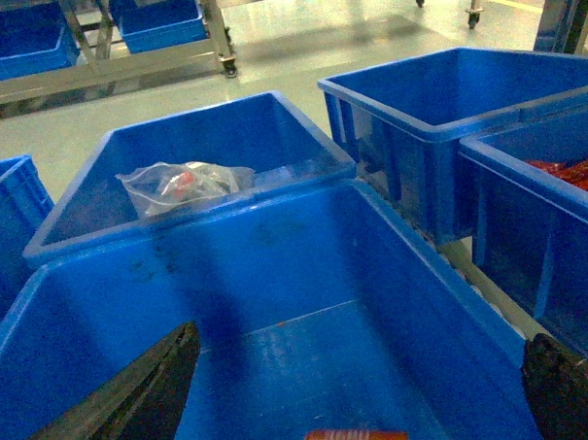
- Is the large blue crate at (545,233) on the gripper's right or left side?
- right
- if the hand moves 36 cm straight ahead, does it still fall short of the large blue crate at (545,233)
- no
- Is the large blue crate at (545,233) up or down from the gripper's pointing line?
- down
